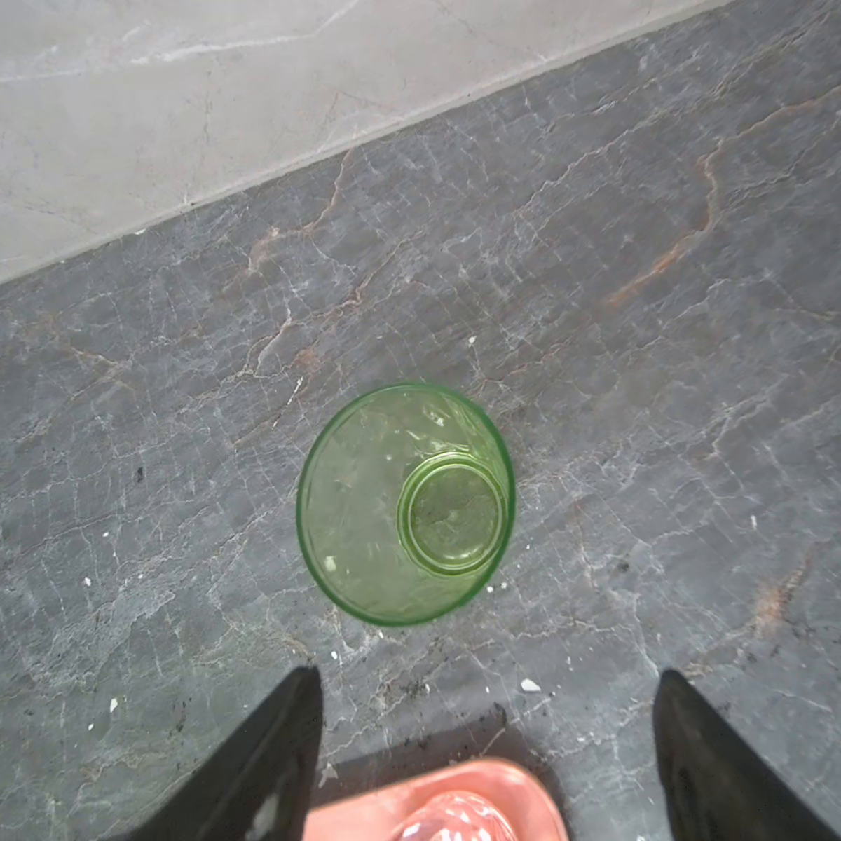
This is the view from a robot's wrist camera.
How far to the side of the end effector does the salmon-pink plastic tray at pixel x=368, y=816 lie? Answer in a sentence. Answer: The arm's lateral step to align the jaws with the salmon-pink plastic tray is 5.5 centimetres left.
What vertical jog, in the gripper's own frame, puts the fingertips in line with the salmon-pink plastic tray? Answer in a sentence. Answer: The vertical component of the salmon-pink plastic tray's offset from the gripper axis, in the wrist image, is 17.5 centimetres down.
Camera distance of the salmon-pink plastic tray? Answer in a sentence. Answer: Looking through the camera, the salmon-pink plastic tray is about 22.8 centimetres away.
